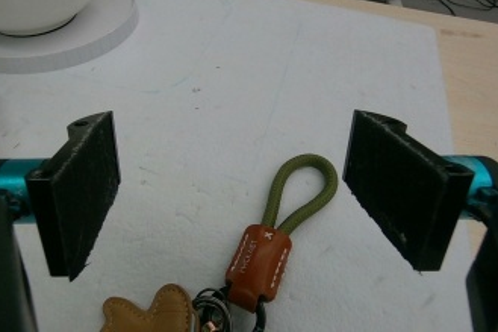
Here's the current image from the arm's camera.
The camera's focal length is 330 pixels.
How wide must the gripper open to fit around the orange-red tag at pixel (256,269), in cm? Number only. 2.3
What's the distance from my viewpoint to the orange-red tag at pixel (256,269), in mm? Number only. 146
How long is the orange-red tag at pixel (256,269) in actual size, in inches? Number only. 1.5
